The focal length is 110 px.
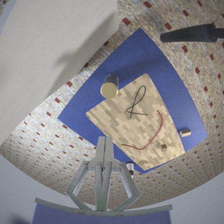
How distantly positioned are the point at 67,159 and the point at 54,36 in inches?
80.14

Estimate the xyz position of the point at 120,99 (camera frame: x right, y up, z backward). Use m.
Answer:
(0.036, 0.055, -0.490)

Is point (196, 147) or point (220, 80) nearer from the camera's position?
point (220, 80)

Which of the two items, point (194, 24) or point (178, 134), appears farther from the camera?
point (194, 24)

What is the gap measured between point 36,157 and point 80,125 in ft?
7.43

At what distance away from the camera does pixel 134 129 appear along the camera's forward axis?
57.2 cm

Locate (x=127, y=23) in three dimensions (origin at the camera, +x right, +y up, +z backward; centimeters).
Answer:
(13.2, 75.7, -76.0)

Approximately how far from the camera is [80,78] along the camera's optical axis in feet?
3.47

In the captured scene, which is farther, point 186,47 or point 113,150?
point 186,47

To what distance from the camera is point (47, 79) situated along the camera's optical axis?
0.39m

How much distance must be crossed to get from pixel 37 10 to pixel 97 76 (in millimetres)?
354

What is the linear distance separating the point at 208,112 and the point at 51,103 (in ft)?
6.59

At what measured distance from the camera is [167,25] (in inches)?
28.33

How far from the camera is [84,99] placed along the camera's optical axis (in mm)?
501

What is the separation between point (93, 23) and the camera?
1.027 feet

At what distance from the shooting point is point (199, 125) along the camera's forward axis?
1.762 ft

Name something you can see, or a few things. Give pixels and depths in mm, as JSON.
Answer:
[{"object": "can", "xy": [110, 86], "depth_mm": 324}, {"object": "block", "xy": [185, 132], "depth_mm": 538}, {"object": "bottle", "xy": [130, 167], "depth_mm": 680}]

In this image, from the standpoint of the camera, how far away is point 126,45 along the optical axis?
370mm
